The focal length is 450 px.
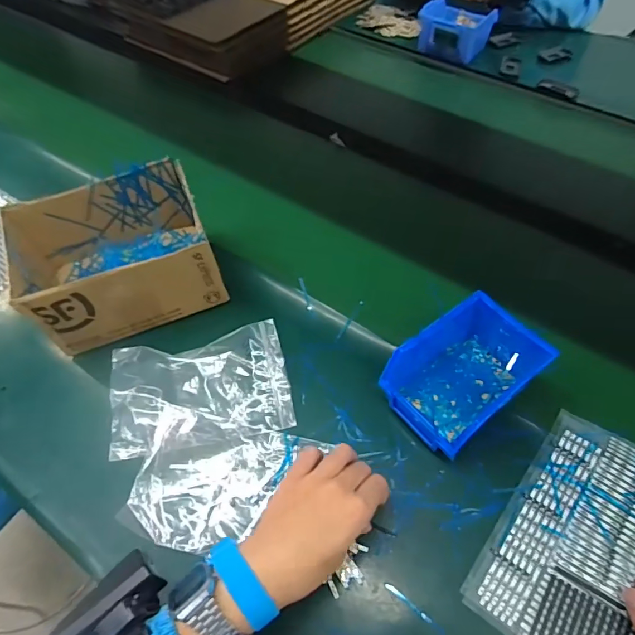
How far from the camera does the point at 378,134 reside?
3.556ft

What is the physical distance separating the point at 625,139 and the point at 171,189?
2.419 feet

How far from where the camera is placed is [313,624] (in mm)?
353

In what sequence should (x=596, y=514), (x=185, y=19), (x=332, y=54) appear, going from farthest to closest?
(x=332, y=54)
(x=185, y=19)
(x=596, y=514)

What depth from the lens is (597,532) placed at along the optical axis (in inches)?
14.30

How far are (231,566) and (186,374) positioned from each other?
0.237 metres

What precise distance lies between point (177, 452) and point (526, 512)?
34.8 cm

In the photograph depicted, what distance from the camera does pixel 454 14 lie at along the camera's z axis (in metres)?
0.953

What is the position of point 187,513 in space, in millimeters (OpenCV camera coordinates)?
(-124, 191, 423)

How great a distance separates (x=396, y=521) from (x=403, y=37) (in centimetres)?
101.2

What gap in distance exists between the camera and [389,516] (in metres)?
0.396

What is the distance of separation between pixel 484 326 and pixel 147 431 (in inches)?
14.70

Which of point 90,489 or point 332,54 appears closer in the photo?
point 90,489

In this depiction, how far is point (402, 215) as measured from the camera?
101.7cm

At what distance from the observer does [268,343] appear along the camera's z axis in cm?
50.3

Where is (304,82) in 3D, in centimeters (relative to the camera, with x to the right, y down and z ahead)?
(-2.2, -52.6, 109.8)

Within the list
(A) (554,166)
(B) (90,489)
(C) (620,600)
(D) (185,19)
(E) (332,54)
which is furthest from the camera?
(E) (332,54)

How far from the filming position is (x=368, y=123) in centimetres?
108.7

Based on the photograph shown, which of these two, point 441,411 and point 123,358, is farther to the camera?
point 123,358

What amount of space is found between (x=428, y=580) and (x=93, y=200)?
21.61 inches

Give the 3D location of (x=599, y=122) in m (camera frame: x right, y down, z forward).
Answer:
(0.508, -0.344, 0.798)

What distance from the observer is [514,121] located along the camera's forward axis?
3.054 ft
